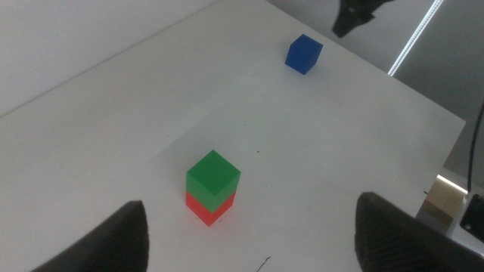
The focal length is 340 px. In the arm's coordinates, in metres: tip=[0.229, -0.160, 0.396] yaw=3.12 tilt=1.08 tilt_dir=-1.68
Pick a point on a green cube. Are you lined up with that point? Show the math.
Green cube: pixel (214, 176)
Spot straight below the gripper: below the image
Gap right in the image ≈ -0.005 m
Gap up in the image ≈ 0.182 m
Image right, in the arm's axes = (cos(yaw), sin(yaw)) = (cos(3.12), sin(3.12)) = (-1.000, 0.022)
Image up, in the arm's axes = (-sin(yaw), cos(yaw)) = (-0.022, -1.000)
Move = gap right * image right + gap up * image up = -0.005 * (-1.000, 0.022) + 0.182 * (-0.022, -1.000) = (0.001, -0.182) m
Goal = tip + move = (0.229, -0.160) + (0.001, -0.182) = (0.230, -0.342) m
Length of the move = sqrt(0.001^2 + (-0.182)^2) = 0.182 m
Lined up (within 0.02 m)? 0.182 >= 0.02, so no
